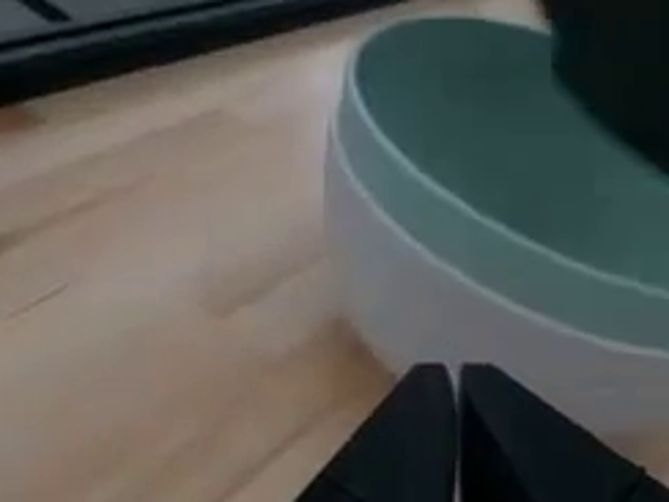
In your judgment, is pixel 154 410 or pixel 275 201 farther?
pixel 275 201

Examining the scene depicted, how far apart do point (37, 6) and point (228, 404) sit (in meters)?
2.553

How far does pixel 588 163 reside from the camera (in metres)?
0.319

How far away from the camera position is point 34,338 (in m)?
0.259

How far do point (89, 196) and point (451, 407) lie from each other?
251mm

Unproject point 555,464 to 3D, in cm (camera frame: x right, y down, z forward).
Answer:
(1.9, 1.8, 7.5)

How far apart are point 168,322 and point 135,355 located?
18 mm

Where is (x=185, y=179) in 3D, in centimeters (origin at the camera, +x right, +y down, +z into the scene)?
(-5.7, -2.7, 34.4)

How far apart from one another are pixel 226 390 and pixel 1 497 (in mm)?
70

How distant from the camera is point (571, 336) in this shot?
22.0 cm

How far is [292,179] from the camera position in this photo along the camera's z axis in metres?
0.366

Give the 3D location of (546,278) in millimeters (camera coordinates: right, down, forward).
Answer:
(52, 7, 215)

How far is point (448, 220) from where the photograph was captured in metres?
0.223

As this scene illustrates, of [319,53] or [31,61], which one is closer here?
[31,61]

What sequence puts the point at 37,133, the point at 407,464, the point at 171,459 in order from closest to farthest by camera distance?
the point at 407,464, the point at 171,459, the point at 37,133

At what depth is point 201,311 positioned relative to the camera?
0.946ft

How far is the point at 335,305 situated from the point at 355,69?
0.086 metres

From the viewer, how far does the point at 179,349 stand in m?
0.272

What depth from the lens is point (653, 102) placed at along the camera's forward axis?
0.219 metres

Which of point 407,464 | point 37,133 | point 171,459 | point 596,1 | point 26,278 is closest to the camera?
point 407,464

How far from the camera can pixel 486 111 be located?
320 millimetres

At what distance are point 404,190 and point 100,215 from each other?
0.127 m

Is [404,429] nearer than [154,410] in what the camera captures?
Yes
